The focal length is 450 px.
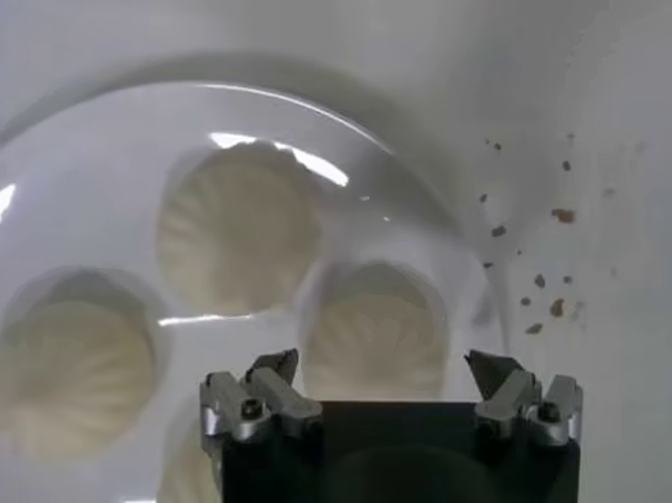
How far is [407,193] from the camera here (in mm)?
245

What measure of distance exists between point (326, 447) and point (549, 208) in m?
0.20

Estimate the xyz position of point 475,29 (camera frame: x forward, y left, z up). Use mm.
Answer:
(254, -81, 129)

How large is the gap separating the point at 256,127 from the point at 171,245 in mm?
75

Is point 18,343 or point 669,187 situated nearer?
point 18,343

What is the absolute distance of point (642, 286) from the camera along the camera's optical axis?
26.7cm

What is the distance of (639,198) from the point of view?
0.26 metres

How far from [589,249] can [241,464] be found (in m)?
0.23

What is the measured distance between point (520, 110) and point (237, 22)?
0.17 meters

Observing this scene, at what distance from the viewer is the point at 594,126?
259 mm

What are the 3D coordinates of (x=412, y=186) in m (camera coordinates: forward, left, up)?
(0.243, -0.042, 0.035)

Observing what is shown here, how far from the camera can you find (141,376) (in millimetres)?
238

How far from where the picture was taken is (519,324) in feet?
0.88

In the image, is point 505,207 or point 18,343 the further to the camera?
point 505,207

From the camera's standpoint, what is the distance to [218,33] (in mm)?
252

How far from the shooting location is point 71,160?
240 millimetres

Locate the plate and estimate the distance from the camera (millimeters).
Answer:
(84,138), 238 millimeters
